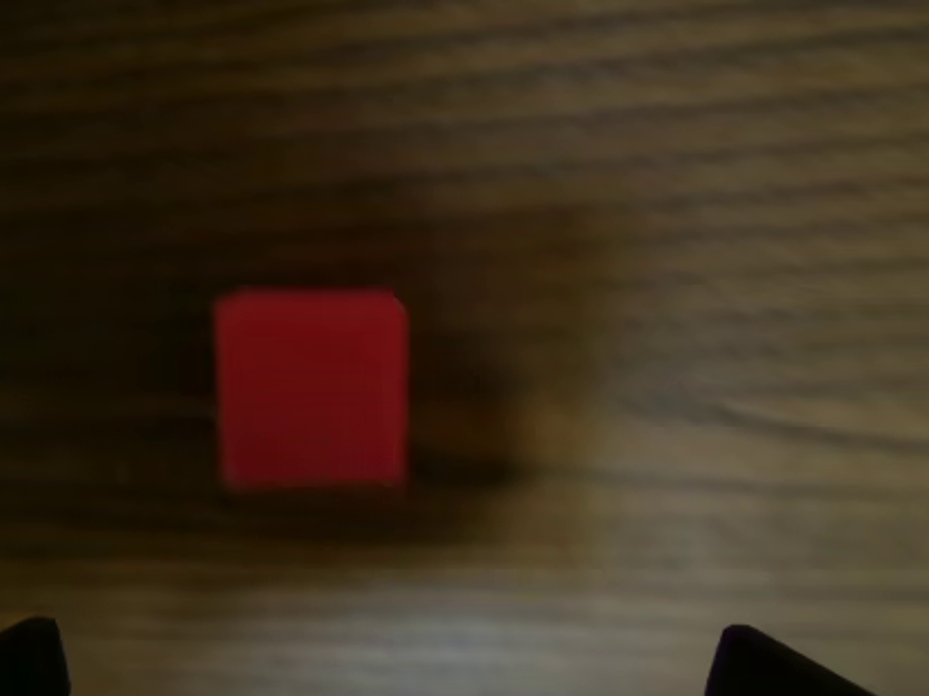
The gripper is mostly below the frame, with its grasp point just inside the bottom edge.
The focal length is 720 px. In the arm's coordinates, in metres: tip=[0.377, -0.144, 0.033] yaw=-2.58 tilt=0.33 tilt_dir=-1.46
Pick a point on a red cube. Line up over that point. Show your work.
Red cube: at (312, 388)
Where the gripper would land: (360, 555)
Offset right in the picture ≈ -0.009 m
Offset up in the picture ≈ 0.035 m
Picture right, in the arm's axes = (cos(yaw), sin(yaw)) = (cos(-2.58), sin(-2.58)) = (-0.846, -0.533)
Picture up, in the arm's axes = (-sin(yaw), cos(yaw)) = (0.533, -0.846)
Move = offset right × picture right + offset up × picture up = -0.009 × (-0.846, -0.533) + 0.035 × (0.533, -0.846) = (0.026, -0.025) m
New position = tip + move = (0.377, -0.144) + (0.026, -0.025) = (0.403, -0.169) m
Length of the move = √(0.026² + (-0.025)²) = 0.036 m
Already lined up (within 0.02 m)? 0.036 ≥ 0.02, so no
